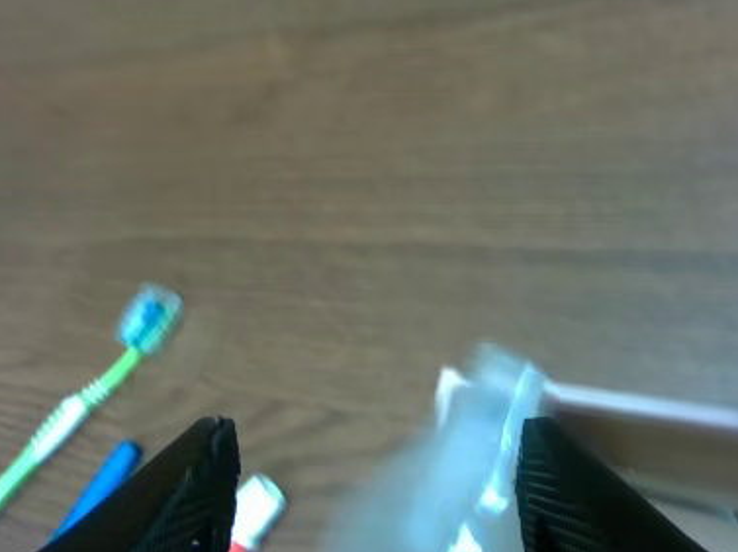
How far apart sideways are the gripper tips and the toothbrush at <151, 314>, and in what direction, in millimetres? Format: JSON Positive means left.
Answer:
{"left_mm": 120}
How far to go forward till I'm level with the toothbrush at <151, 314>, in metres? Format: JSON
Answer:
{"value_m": 0.23}
